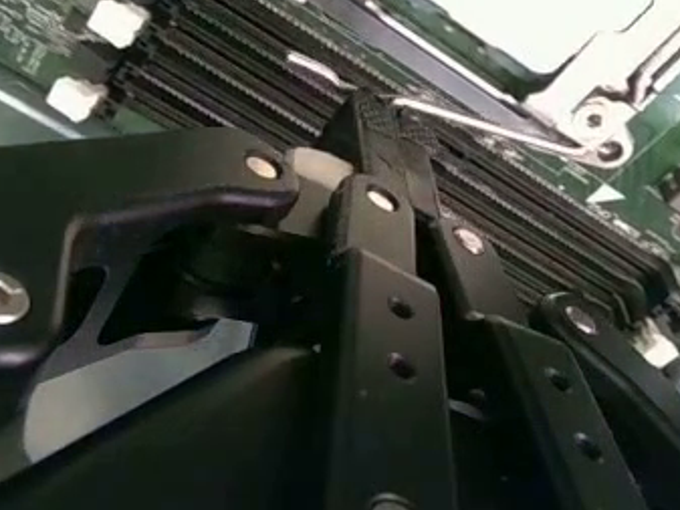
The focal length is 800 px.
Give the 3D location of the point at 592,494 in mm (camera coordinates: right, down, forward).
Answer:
(24, 23, 79)

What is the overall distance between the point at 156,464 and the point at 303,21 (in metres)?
0.12

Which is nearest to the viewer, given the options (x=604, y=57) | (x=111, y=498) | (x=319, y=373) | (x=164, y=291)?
(x=111, y=498)

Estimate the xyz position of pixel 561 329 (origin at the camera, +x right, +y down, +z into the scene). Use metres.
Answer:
(0.031, 0.010, 0.116)

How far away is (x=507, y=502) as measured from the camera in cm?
8.3

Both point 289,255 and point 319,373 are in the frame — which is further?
point 289,255

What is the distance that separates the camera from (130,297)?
10.5cm

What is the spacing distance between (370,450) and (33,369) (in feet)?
0.10

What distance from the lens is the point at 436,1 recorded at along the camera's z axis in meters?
0.15

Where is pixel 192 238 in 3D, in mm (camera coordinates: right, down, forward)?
(-19, -2, 105)

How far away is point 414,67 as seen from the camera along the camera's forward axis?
6.66 inches

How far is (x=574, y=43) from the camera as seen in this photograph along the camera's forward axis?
15.8 cm

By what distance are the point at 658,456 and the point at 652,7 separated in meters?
0.09

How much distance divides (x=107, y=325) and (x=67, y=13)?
0.09 metres

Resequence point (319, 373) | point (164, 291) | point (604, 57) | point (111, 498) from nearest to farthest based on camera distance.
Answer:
point (111, 498) < point (319, 373) < point (164, 291) < point (604, 57)

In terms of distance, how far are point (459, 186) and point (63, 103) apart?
0.293 ft

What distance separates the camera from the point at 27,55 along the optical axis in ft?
0.56

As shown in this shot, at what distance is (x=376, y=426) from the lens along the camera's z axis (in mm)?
74

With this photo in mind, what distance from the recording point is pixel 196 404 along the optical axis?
7.6 cm

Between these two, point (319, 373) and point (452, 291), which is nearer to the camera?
point (319, 373)

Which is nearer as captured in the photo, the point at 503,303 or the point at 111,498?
the point at 111,498

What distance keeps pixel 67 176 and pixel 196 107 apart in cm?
9.2

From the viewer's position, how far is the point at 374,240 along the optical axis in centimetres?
10.8
